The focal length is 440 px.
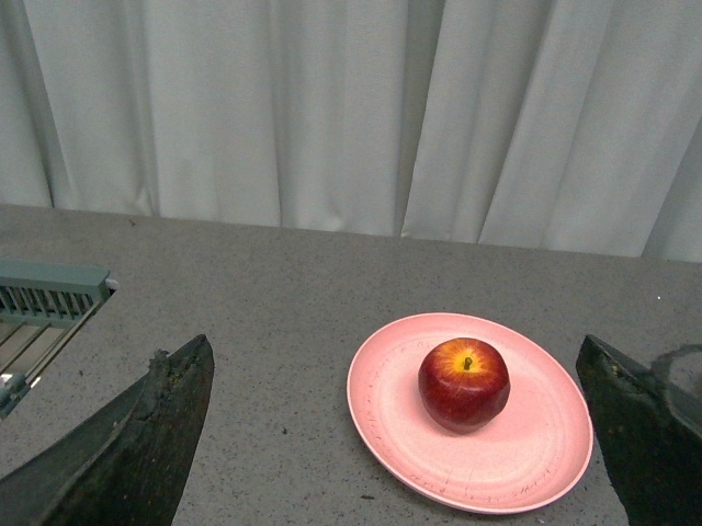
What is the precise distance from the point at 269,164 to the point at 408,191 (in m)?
0.222

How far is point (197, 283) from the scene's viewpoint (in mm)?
598

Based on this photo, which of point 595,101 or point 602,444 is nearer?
point 602,444

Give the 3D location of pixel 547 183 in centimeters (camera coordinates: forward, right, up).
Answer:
(64.4, 29.2, 12.7)

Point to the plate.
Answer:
[527, 449]

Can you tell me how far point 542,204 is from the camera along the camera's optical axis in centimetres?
66.6

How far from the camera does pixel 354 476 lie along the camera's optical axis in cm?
37.0

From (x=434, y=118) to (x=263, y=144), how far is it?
10.06 inches

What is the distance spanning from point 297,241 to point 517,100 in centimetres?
38.0

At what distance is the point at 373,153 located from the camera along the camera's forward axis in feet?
2.139

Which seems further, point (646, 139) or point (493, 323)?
point (646, 139)

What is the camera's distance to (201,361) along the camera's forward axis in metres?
0.092

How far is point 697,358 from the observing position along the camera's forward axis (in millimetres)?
517

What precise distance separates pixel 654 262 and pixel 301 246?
56.9 cm

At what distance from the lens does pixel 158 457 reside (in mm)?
76

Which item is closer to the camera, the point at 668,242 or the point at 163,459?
the point at 163,459

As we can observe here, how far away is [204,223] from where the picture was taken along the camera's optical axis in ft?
2.432

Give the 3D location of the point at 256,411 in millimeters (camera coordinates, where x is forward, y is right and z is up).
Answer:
(422, -91, -137)
